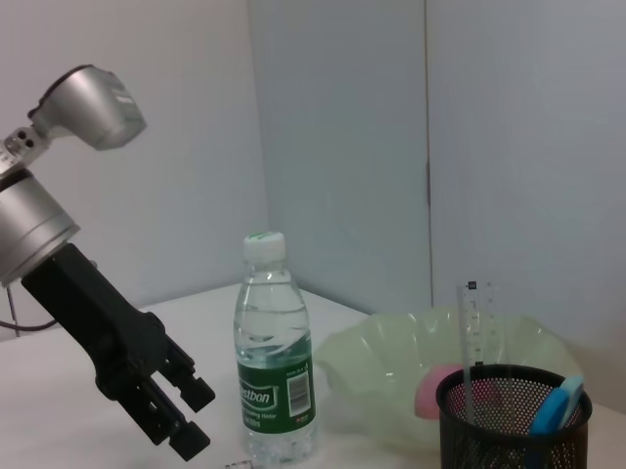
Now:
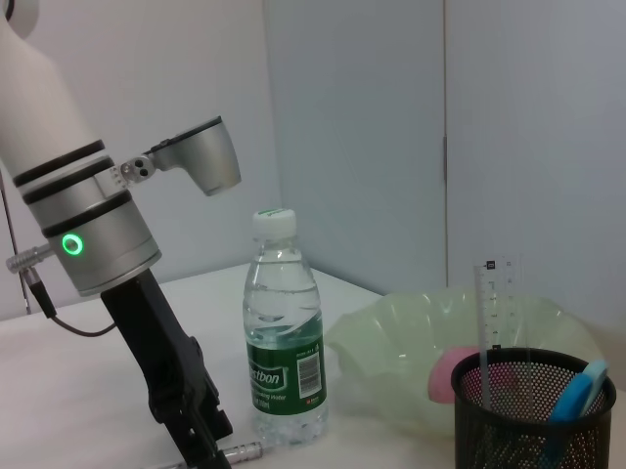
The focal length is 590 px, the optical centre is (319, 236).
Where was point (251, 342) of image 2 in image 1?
[242, 361]
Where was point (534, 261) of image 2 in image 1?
[515, 280]
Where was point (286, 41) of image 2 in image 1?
[273, 67]
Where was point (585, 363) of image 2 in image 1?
[562, 379]
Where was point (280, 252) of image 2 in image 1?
[270, 274]
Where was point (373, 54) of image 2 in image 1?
[357, 80]
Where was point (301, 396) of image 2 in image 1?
[291, 414]
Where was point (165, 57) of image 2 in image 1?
[155, 82]
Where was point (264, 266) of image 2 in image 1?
[254, 287]
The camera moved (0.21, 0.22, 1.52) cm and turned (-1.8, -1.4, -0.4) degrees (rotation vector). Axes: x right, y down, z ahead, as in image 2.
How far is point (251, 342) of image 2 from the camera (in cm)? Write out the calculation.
Match in image 1: (242, 361)
Lens distortion: small
With the camera's turn undone = (242, 361) rotated by (1.8, 1.4, 0.4) degrees = (256, 341)
Disparity in x = 256 - 251 = 5 px, too small to triangulate
Depth ~ 43.6 cm
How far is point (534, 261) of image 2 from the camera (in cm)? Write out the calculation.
Match in image 1: (515, 280)
Lens distortion: small
With the camera's turn undone = (515, 280) rotated by (1.8, 1.4, 0.4) degrees = (531, 263)
Disparity in x = 531 - 534 = -3 px, too small to triangulate
Depth ~ 55.0 cm
